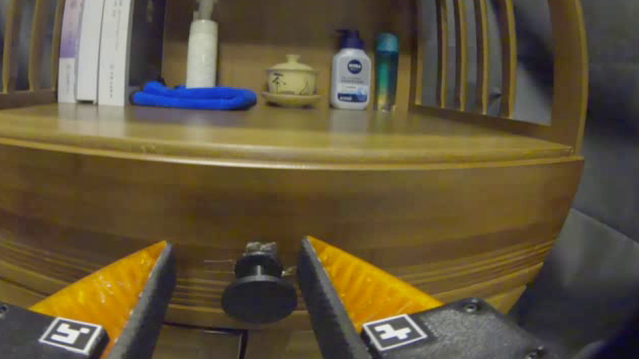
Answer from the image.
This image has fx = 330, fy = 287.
In the real scene, the point at (x=361, y=328) and the wooden cabinet at (x=250, y=202) are separated by 0.10 m, point to point.
In this image, the depth of the wooden cabinet at (x=250, y=202) is roughly 0.17 m.
From the point at (x=346, y=343) to the point at (x=381, y=299) it is 0.03 m.
A straight line from the point at (x=384, y=245) to the point at (x=50, y=199) would be 0.20 m long.
The estimated depth of the point at (x=397, y=193) from the camera is 0.18 m.
The vector from the point at (x=466, y=240) to the point at (x=397, y=193) has a length of 0.08 m.
